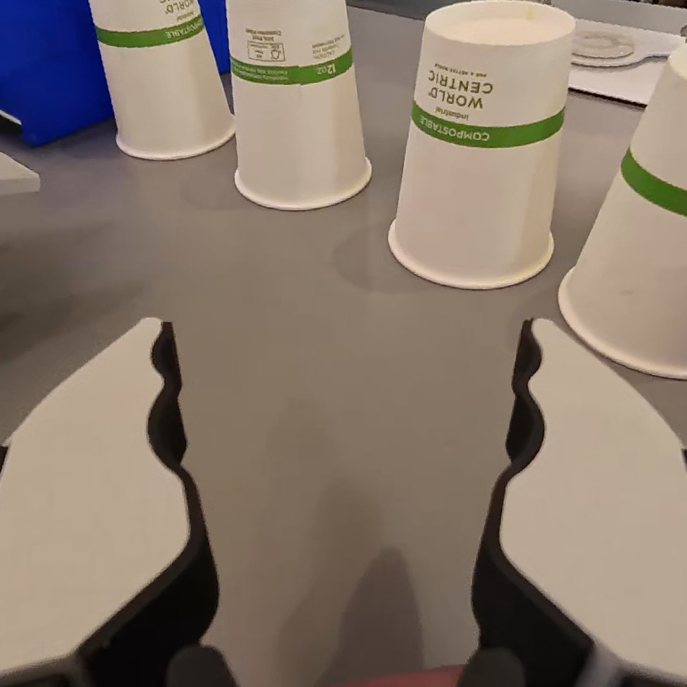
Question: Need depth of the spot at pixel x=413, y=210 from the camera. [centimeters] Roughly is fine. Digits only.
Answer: 28

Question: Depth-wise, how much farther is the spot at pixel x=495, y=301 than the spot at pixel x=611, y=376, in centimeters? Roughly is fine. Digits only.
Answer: 18

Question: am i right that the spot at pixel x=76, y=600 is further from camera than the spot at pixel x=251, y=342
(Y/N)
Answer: N

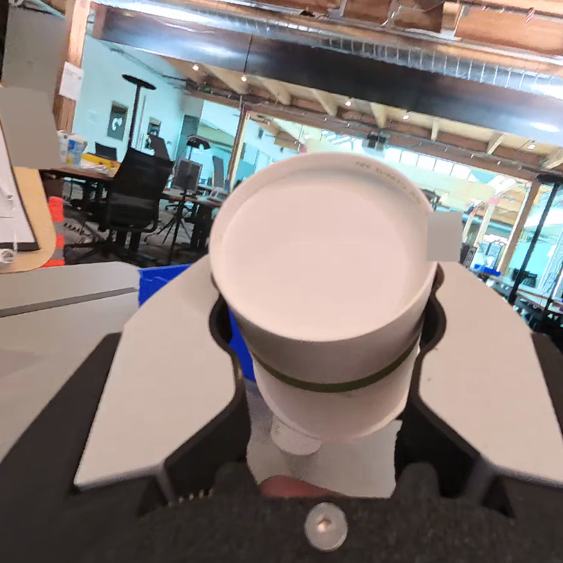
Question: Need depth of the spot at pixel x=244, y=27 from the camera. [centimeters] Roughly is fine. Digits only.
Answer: 403

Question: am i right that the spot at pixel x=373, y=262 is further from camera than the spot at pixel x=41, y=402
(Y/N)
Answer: N

